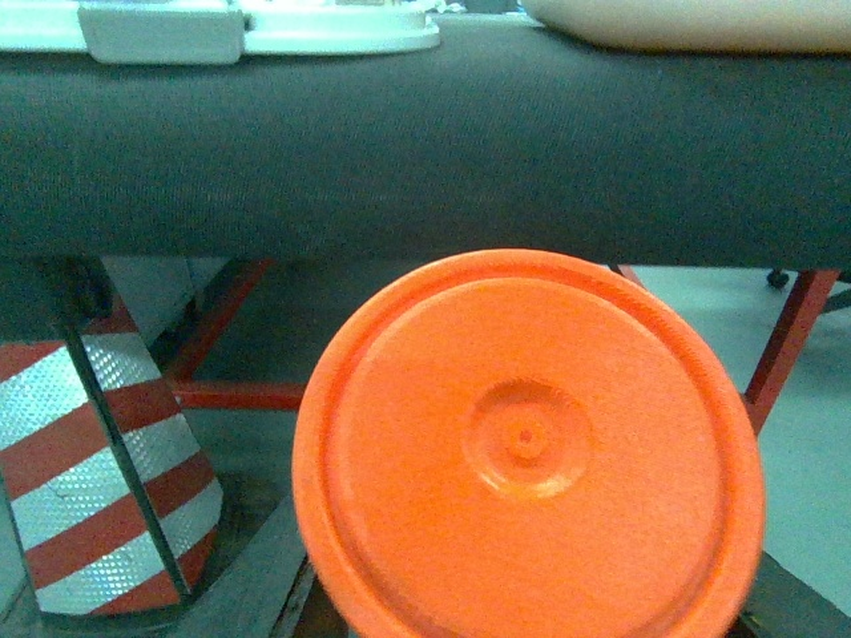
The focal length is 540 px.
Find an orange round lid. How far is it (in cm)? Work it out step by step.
Pixel: (527, 461)
Edges: (295, 443), (754, 443)
Apparent span = 754 - 295 = 459 px
Real span: about 5.4 cm
Depth = focal length * real span / apparent span = 540 * 5.4 / 459 = 6.4 cm
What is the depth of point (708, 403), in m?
0.062
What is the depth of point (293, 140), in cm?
19.5
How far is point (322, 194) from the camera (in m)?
0.200
